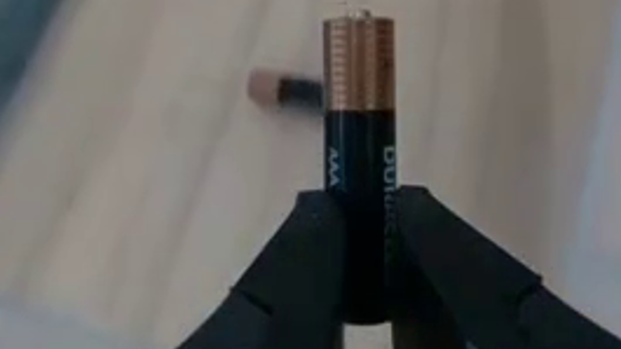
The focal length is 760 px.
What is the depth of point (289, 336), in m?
0.065
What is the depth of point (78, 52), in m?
0.411
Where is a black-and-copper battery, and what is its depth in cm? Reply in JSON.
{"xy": [357, 33], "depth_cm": 11.0}
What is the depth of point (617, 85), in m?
0.308
